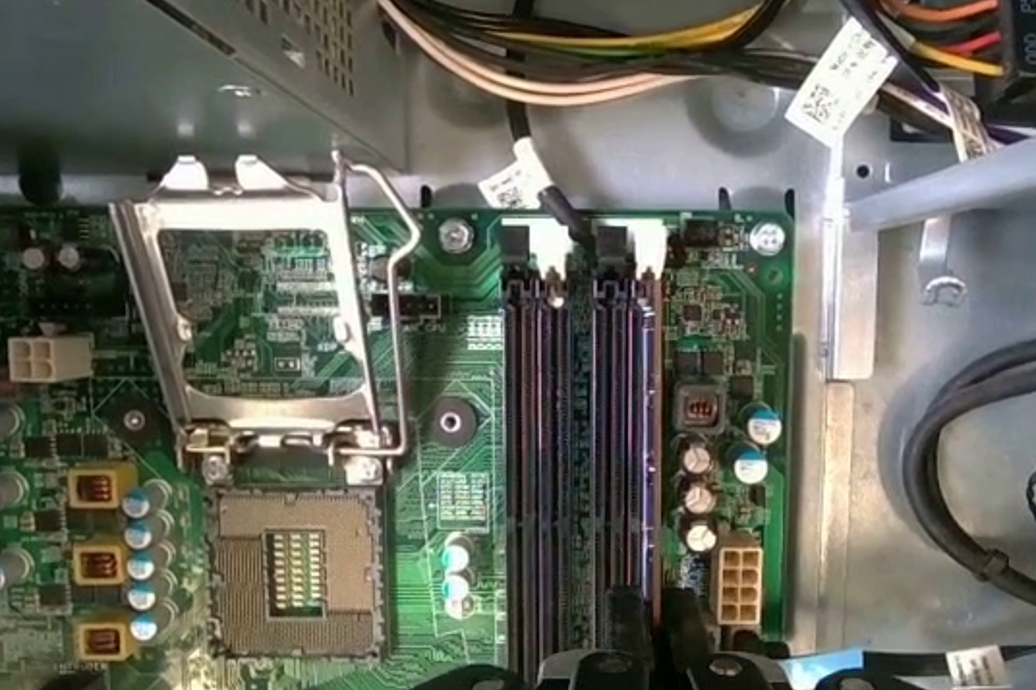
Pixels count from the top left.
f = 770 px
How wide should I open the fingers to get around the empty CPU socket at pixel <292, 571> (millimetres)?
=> Roughly 39 mm
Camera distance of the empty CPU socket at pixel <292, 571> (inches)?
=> Roughly 7.2 in
